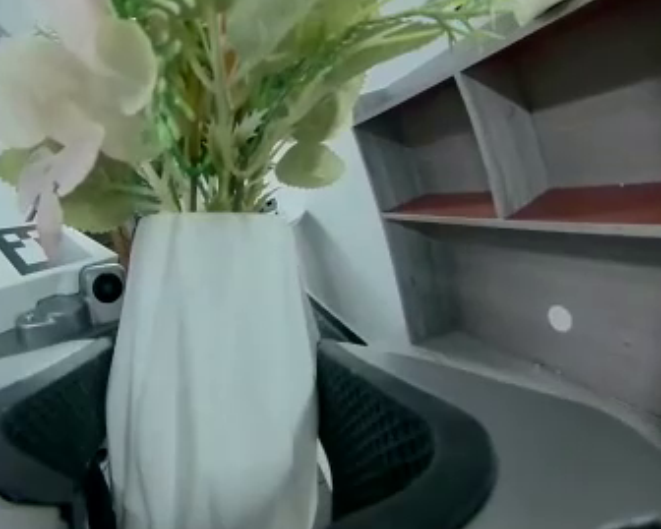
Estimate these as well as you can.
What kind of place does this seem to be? An indoor room with shelving
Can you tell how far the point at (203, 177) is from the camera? Close to 3.1 inches.
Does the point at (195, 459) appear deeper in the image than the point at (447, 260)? nope
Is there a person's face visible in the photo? No, there is no face visible in the photo.
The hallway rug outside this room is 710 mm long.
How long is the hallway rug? The hallway rug is 710 mm long.
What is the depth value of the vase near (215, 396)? The vase near (215, 396) sits about 2.8 inches away.
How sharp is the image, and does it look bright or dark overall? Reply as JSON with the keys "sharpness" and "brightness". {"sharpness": "slightly soft", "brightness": "fairly bright"}
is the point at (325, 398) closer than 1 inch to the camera nope
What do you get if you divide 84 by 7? Dividing 84 by 7 gives 12.
